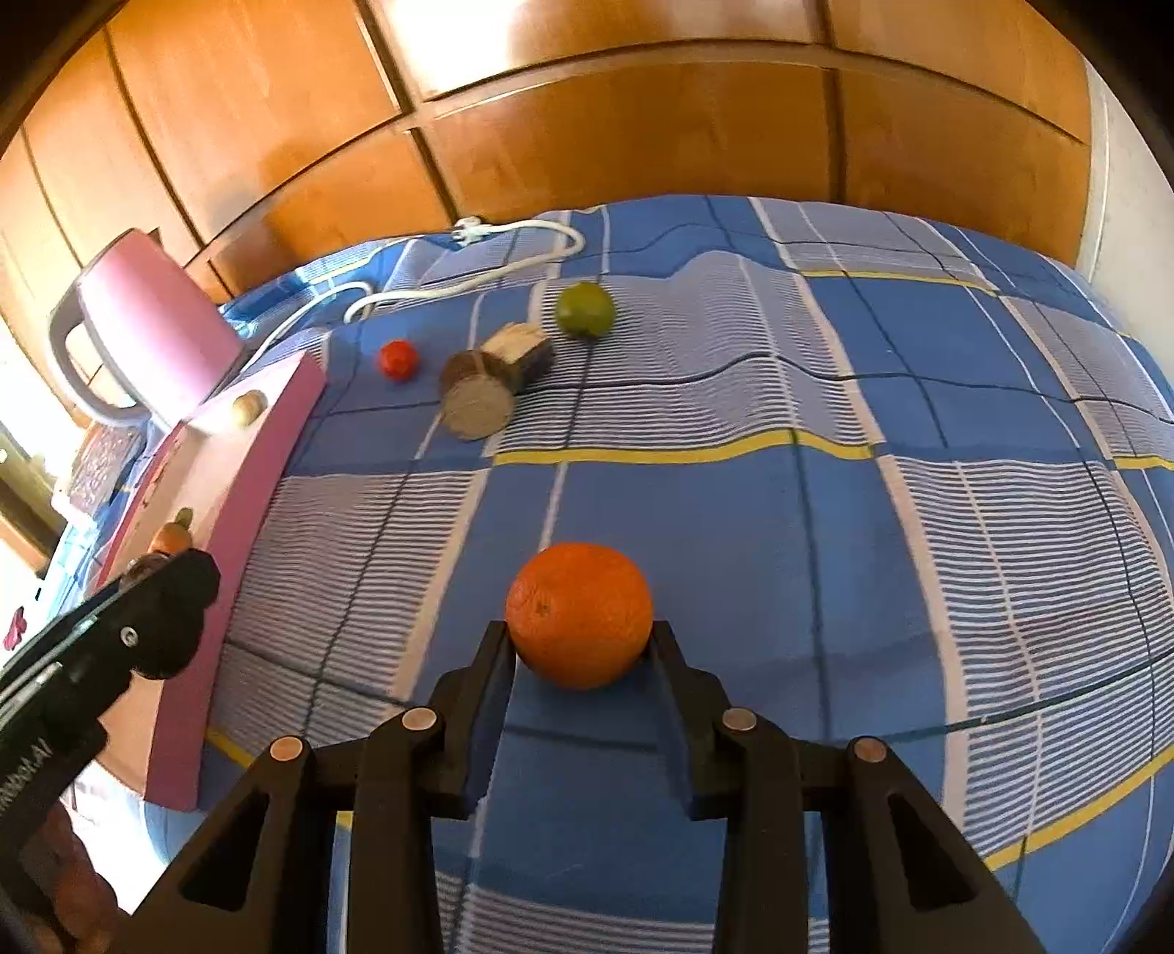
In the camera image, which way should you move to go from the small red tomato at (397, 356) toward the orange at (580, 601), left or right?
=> right
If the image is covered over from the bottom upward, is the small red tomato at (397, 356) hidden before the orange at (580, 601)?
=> no
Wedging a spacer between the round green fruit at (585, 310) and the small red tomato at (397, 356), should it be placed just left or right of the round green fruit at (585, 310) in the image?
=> left
